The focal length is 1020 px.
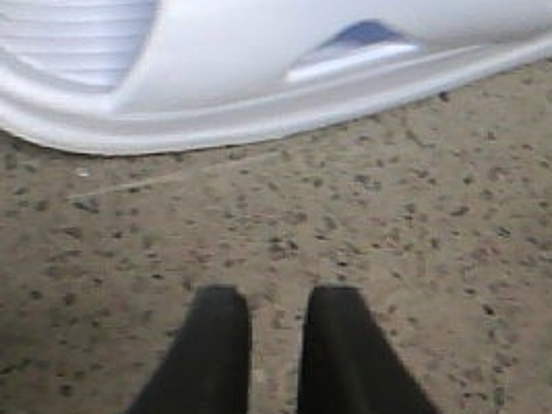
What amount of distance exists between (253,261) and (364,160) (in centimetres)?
3.7

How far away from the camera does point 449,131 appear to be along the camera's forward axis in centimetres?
25.2

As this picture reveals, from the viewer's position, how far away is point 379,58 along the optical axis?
22.1 centimetres

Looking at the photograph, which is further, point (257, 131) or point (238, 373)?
point (257, 131)

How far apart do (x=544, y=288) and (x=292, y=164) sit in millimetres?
66

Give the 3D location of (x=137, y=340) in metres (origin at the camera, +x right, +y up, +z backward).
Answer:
(-0.029, -0.028, -0.221)

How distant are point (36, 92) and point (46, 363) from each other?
0.184 feet

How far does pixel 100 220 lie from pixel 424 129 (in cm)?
8.2

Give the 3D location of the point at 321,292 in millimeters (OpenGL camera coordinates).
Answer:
(5, -9, -113)

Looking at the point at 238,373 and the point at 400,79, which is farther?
the point at 400,79

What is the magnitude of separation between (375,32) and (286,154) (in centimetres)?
3.9

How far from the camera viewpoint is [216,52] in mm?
203

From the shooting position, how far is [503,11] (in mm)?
213

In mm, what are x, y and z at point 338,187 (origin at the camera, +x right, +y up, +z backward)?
(15, 5, -241)

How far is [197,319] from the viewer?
10.3 cm

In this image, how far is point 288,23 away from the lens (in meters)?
0.205

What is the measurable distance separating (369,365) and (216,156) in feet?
0.475

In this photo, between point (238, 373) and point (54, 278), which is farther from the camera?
point (54, 278)

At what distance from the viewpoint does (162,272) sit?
22.6 cm

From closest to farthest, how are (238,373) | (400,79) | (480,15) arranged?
(238,373), (480,15), (400,79)

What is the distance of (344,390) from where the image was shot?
0.092m

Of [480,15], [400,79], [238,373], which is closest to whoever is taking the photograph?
[238,373]

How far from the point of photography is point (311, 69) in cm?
21.6
